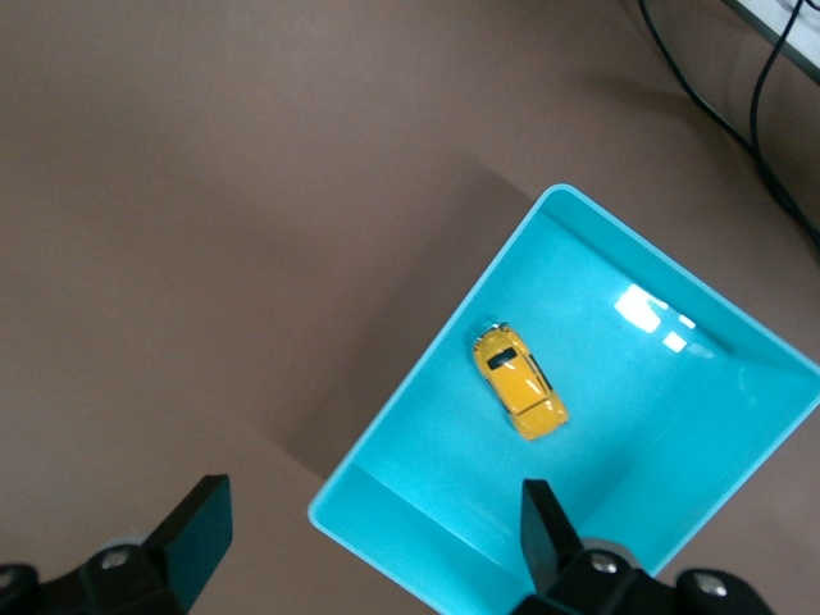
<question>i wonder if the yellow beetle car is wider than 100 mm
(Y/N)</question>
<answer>N</answer>
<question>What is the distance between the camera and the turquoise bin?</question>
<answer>~443 mm</answer>
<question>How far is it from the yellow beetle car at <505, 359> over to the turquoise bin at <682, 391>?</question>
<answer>~168 mm</answer>
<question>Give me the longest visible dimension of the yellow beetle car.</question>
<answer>~104 mm</answer>
